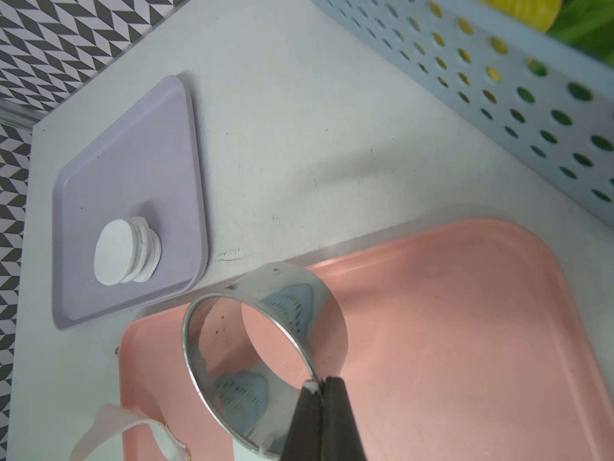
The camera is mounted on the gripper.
Looking at the spot at pixel (284, 254) and the spot at pixel (383, 297), the camera sits closer to the spot at pixel (383, 297).
Of the spot at pixel (22, 360) and the spot at pixel (274, 236), the camera is closer to the spot at pixel (274, 236).
The spot at pixel (136, 312) sits 280 millimeters from the camera.
The spot at pixel (298, 42) sits 225 millimeters from the camera.
